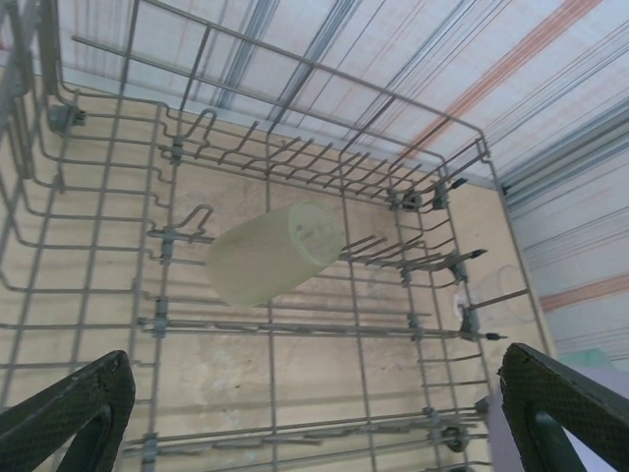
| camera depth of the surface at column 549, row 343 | 674 mm |
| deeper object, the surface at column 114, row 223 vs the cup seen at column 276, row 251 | the surface at column 114, row 223 |
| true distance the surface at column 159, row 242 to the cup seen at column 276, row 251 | 165 mm |
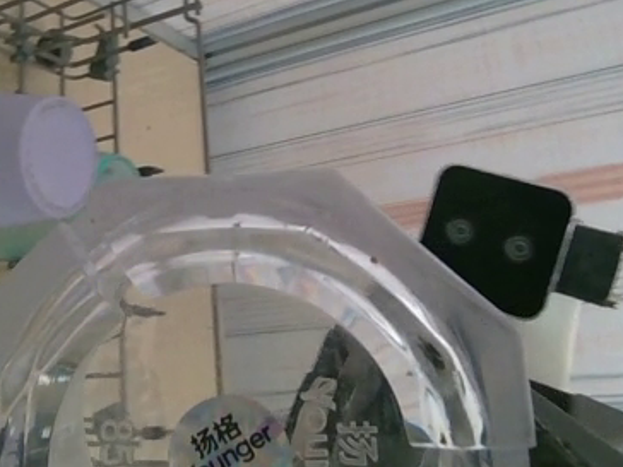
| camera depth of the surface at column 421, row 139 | 800 mm |
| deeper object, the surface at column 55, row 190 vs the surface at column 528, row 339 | the surface at column 55, row 190 |
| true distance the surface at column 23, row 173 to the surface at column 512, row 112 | 604 mm |
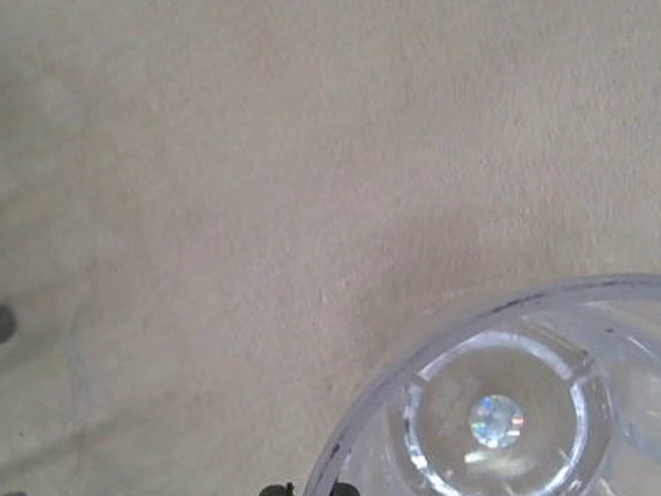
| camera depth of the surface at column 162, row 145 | 185 mm |
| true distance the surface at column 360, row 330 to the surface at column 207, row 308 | 43 mm |
